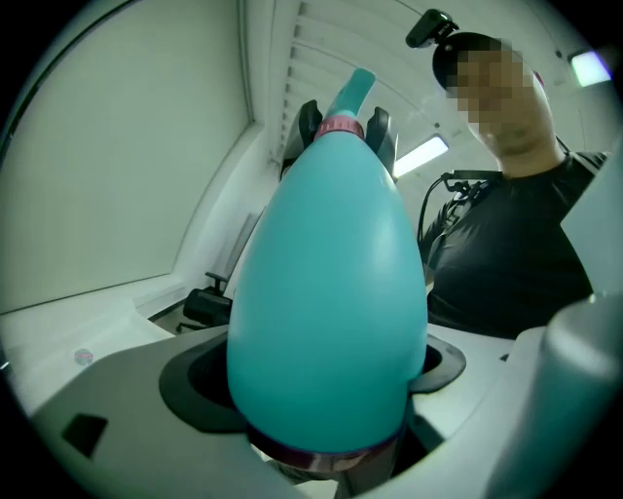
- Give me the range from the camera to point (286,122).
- It's 178.8cm away.
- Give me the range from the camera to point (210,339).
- It's 6.1cm away.
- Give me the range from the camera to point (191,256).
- It's 147.3cm away.
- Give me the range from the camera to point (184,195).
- It's 116.6cm away.
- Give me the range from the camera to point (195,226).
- It's 146.7cm away.
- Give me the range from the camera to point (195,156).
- It's 103.7cm away.
